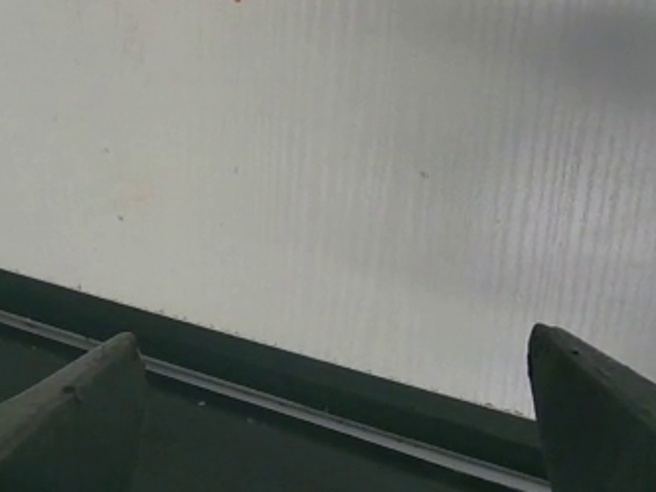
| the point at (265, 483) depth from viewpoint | 336 mm |
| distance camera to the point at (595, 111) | 228 mm |
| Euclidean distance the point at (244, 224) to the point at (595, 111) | 135 mm |
